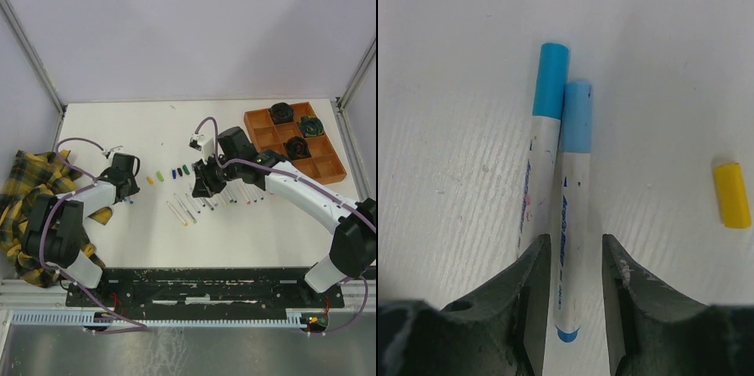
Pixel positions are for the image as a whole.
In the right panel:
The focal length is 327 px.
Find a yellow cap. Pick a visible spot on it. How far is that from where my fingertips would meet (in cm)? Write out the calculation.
Where the fingertips would meet: at (575, 241), depth ≈ 14.9 cm
Yellow cap: at (733, 194), depth ≈ 15.3 cm
Forward = object depth - fingertip depth = 15.3 - 14.9 = 0.4 cm
Right of the fingertips ≈ 7.5 cm
Down from the fingertips ≈ -2.1 cm
Total distance = √(forward² + right² + down²) = √(0.4² + 7.5² + (-2.1)²) = 7.8 cm
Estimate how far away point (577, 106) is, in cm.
14.0
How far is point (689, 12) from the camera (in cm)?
14.4
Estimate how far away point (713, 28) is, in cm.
14.6
